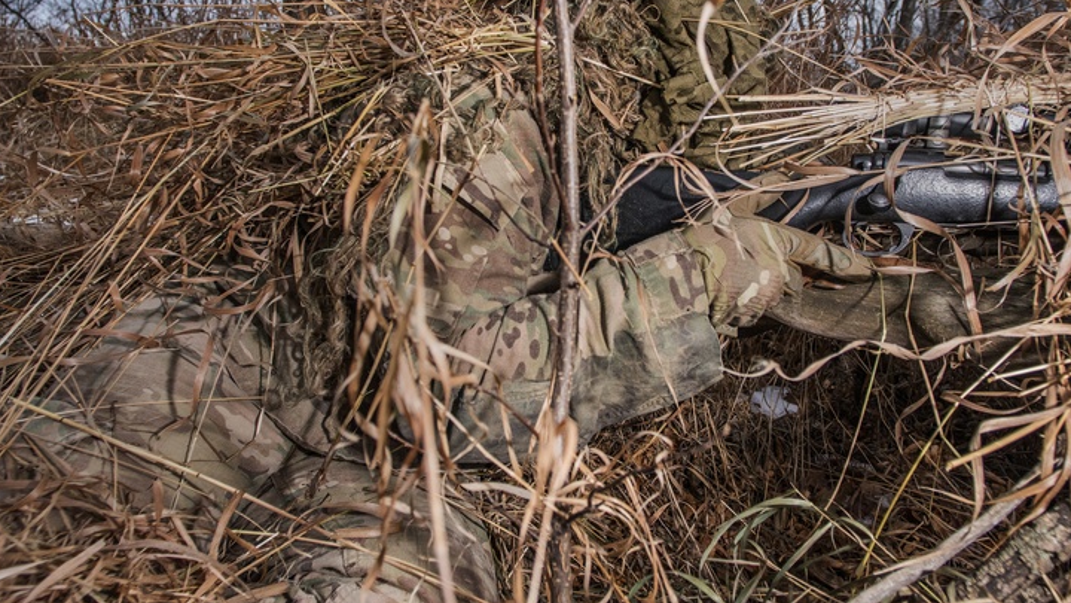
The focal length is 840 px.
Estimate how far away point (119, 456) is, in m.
0.915
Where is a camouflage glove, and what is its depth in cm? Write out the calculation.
Pixel: (760, 265)
Endpoints: (702, 268), (866, 259)
Apparent span = √((866 - 702)² + (268 - 259)²) = 164 px
True span ≈ 20.3 cm
Depth = focal length × true span / apparent span = 840 × 20.3 / 164 = 104.0 cm
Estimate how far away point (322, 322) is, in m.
0.975
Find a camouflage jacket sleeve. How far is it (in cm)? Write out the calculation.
Pixel: (521, 316)
Endpoints: (438, 182), (652, 408)
Apparent span = √((652 - 438)² + (408 - 182)²) = 311 px
True span ≈ 37.1 cm
Depth = focal length × true span / apparent span = 840 × 37.1 / 311 = 100.2 cm
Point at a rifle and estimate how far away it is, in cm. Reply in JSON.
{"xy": [870, 186], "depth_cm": 108.6}
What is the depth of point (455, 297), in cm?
98.4
